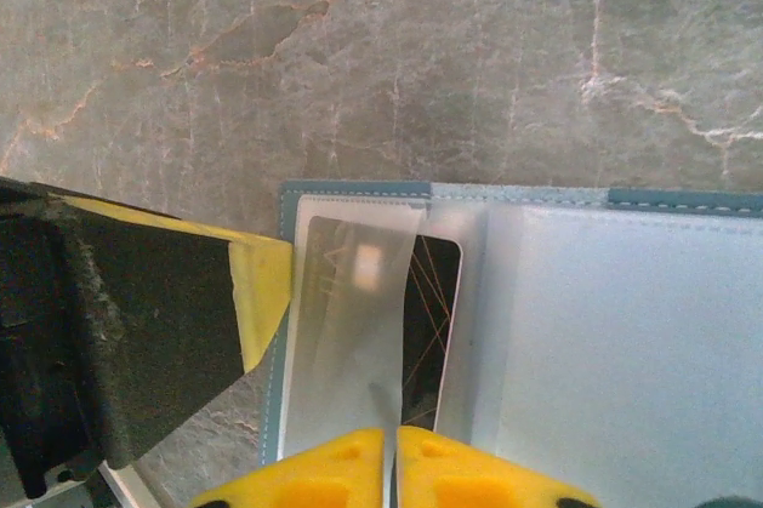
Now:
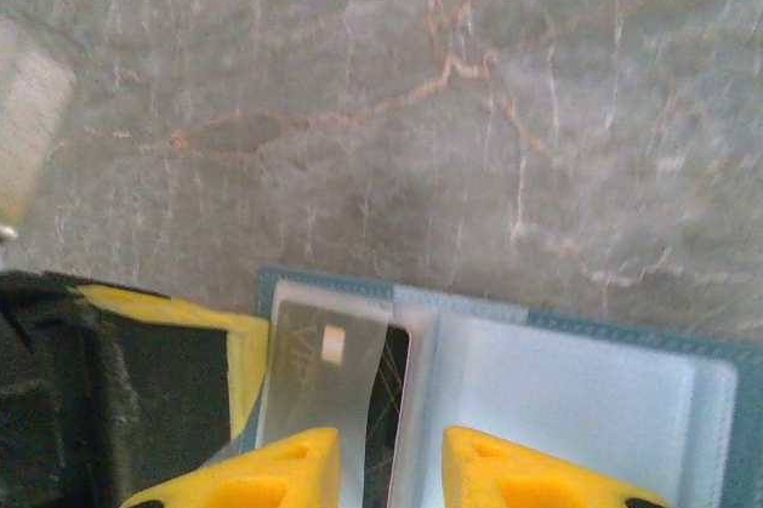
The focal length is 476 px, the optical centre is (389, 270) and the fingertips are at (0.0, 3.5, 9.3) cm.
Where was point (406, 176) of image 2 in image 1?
[444, 45]
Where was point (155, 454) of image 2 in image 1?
[148, 379]
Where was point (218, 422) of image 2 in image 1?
[226, 348]
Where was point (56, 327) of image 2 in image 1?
[13, 221]
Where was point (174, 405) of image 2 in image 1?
[166, 325]
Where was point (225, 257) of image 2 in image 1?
[246, 179]
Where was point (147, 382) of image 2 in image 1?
[129, 293]
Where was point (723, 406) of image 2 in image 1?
out of view
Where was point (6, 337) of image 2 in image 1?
out of view
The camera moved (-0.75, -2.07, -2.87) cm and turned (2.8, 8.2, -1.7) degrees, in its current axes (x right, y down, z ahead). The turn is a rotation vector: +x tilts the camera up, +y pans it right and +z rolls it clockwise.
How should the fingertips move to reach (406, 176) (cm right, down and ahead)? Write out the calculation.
Match in image 1: (444, 45)
Lens distortion: small
Corrected for the turn = (444, 45) rotated by (-2.8, -8.2, 1.7) degrees = (381, 75)
Shift in y = 75 - 176 = -101 px
Pixels from centre = 75 - 270 = -195 px
Depth = (focal length * move down - pixels from centre * move ahead) / shift = (476 * (-2.07) - (-195) * (-2.87)) / (-101) = (-985.32 - 559.65) / (-101) = -1544.97 / (-101) = 15.3 cm
Right of the camera = (x - centre x) * depth / focal length = (406 - 389) * 15.3 / 476 = 0.5 cm
Down from the camera = (y - centre y) * depth / focal length = (176 - 270) * 15.3 / 476 = -3.0 cm
From the fingertips = (right, down, depth) - fingertips = (0.5, -3.0, 15.3) - (0.0, 3.5, 9.3) = (0.5, -6.5, 6.0) cm
Between the fingers? no
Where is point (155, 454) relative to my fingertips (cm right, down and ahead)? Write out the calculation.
Match in image 1: (148, 379)
Lens distortion: small
Corrected for the turn = (148, 379) rotated by (-2.8, -8.2, 1.7) degrees = (47, 406)
Shift in x = 47 - 155 = -108 px
Pixels from centre = 47 - 389 = -342 px
Depth = (focal length * move right - pixels from centre * move ahead) / shift = (476 * (-0.75) - (-342) * (-2.87)) / (-108) = (-357 - 981.54) / (-108) = -1338.54 / (-108) = 12.4 cm
Right of the camera = (x - centre x) * depth / focal length = (155 - 389) * 12.4 / 476 = -6.1 cm
Down from the camera = (y - centre y) * depth / focal length = (454 - 270) * 12.4 / 476 = 4.8 cm
From the fingertips = (right, down, depth) - fingertips = (-6.1, 4.8, 12.4) - (0.0, 3.5, 9.3) = (-6.1, 1.3, 3.1) cm
Between the fingers? no
